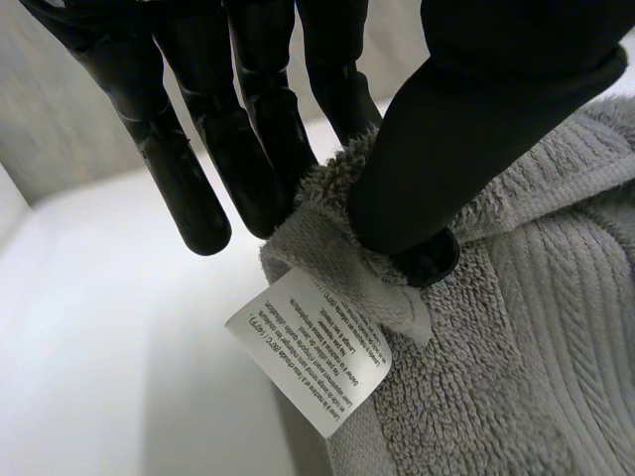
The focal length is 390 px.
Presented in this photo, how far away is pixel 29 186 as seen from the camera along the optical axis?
22.20 inches

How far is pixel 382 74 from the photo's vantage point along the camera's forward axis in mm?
665

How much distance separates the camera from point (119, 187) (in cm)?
57.0

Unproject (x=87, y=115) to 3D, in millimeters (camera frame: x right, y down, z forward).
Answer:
(-328, -179, 550)

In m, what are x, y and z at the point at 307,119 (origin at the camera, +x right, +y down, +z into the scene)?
(-0.019, -0.206, 0.657)

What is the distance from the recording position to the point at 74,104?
0.538 m

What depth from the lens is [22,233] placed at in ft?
1.622

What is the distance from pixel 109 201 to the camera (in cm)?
54.1

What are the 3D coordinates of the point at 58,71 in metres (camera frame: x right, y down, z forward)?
(-0.347, -0.226, 0.515)

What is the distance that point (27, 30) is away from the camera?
0.486 meters

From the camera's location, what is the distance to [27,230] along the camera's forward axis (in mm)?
501

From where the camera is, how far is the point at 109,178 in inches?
23.43
